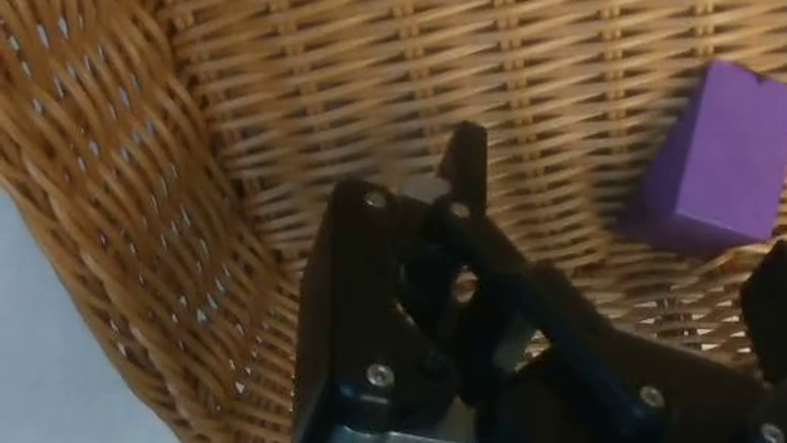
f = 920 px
Any idea how wide the purple triangular block is, in cm?
Answer:
3.5
How far into the scene is the wicker basket, counting from the camera, in cm?
Answer:
25.1
Estimate the camera's range to the purple triangular block. Give it in cm.
Answer:
24.9
Tell me the actual length of the purple triangular block. Give it in cm.
Answer:
5.5
